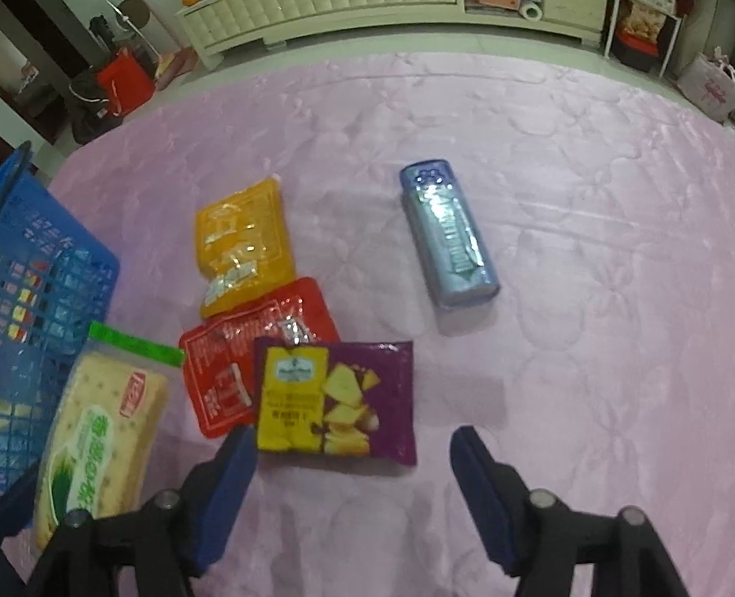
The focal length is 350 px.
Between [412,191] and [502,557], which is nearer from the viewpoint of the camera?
[502,557]

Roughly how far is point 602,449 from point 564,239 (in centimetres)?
10.7

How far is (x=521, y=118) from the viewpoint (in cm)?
20.1

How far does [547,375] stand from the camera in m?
0.14

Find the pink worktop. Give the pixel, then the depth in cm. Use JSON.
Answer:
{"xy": [605, 307], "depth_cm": 14.4}

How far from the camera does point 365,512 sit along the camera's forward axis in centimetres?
12.8

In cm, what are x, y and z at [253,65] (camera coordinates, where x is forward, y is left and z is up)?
(113.8, 45.0, 98.3)

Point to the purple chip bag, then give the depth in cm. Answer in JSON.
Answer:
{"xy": [351, 403], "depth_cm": 13.4}

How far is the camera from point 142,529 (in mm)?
54

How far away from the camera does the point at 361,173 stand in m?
0.20

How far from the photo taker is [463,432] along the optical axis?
0.325ft

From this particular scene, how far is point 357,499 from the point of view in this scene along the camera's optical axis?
0.428 ft

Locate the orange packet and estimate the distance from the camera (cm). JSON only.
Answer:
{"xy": [244, 245], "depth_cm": 18.3}

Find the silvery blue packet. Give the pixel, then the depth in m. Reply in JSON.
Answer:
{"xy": [450, 237], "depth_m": 0.152}

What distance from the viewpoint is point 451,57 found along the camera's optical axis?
242mm

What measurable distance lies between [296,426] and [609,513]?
0.15m

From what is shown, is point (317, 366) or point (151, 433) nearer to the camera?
point (151, 433)

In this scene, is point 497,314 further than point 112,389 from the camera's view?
Yes

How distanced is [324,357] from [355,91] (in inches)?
8.33

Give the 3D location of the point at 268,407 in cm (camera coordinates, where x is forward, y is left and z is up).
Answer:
(13.8, 4.2, -4.6)

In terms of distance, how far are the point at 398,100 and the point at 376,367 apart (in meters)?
0.20
